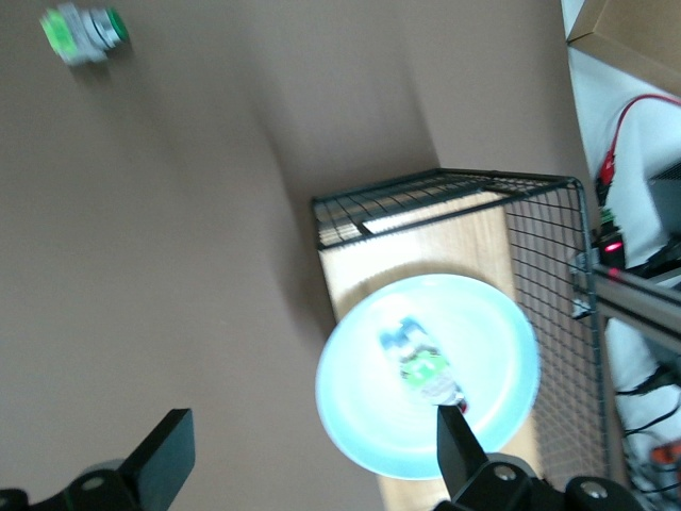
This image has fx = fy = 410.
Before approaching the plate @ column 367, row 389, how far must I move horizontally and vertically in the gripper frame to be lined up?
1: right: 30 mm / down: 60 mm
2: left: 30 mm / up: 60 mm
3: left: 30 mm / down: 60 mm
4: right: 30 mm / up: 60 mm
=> 1: right: 30 mm / down: 60 mm
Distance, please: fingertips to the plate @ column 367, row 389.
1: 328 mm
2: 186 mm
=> 2: 186 mm
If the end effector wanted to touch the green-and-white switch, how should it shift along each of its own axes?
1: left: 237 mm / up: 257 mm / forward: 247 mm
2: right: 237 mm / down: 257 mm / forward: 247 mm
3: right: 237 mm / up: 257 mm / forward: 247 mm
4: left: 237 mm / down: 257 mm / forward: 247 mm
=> 1: left: 237 mm / up: 257 mm / forward: 247 mm
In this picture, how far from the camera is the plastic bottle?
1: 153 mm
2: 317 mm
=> 2: 317 mm
